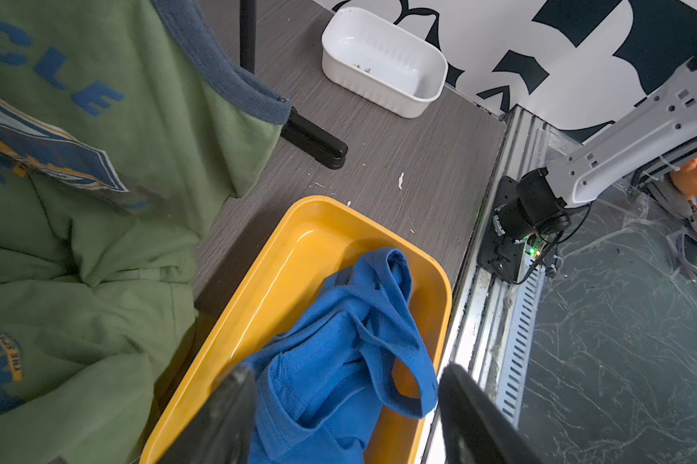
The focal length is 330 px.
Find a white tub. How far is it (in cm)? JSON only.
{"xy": [380, 61], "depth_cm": 72.4}
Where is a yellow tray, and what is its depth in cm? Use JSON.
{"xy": [320, 238], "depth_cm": 50.3}
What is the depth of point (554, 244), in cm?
56.9
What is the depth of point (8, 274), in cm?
32.6
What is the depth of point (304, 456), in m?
0.357
